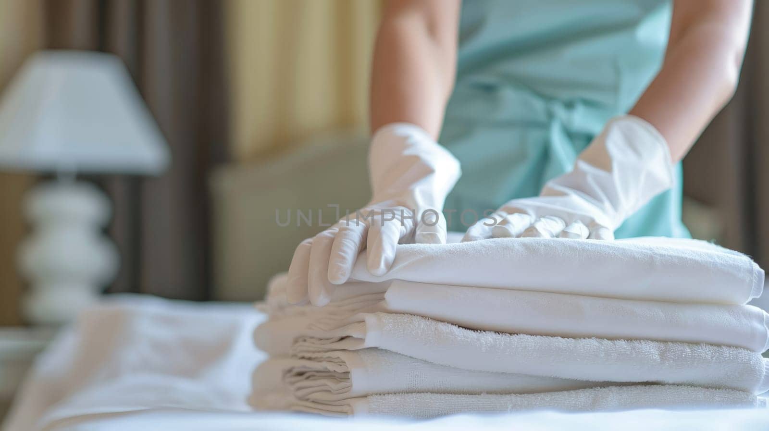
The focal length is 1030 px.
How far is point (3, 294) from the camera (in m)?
2.274
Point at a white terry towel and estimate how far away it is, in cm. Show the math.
Location: (518, 400)
Endpoints: (253, 404), (761, 400)
Size in pixels = √((761 − 253)² + (404 − 400)²) = 508 px
Physical size ≈ 36.6 cm
Depth = focal length × physical size ÷ size in pixels = 1030 × 36.6 ÷ 508 = 74.2 cm
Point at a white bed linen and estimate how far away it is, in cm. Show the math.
Location: (584, 267)
Endpoints: (357, 261), (763, 274)
Size in pixels = √((763 − 357)² + (274 − 261)²) = 406 px
Physical size ≈ 29.1 cm
Depth = focal length × physical size ÷ size in pixels = 1030 × 29.1 ÷ 406 = 73.8 cm
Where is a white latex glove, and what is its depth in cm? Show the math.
Location: (590, 189)
Endpoints: (463, 240), (667, 147)
Size in pixels = √((667 − 463)² + (240 − 147)²) = 224 px
Physical size ≈ 19.2 cm
Depth = focal length × physical size ÷ size in pixels = 1030 × 19.2 ÷ 224 = 88.3 cm
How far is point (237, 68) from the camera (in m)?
2.304
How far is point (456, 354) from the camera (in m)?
0.718
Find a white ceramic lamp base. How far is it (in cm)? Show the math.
Location: (66, 250)
Endpoints: (55, 323), (74, 182)
Size in pixels = √((74 − 55)² + (323 − 182)²) = 142 px
Physical size ≈ 29.0 cm
Depth = focal length × physical size ÷ size in pixels = 1030 × 29.0 ÷ 142 = 210.4 cm
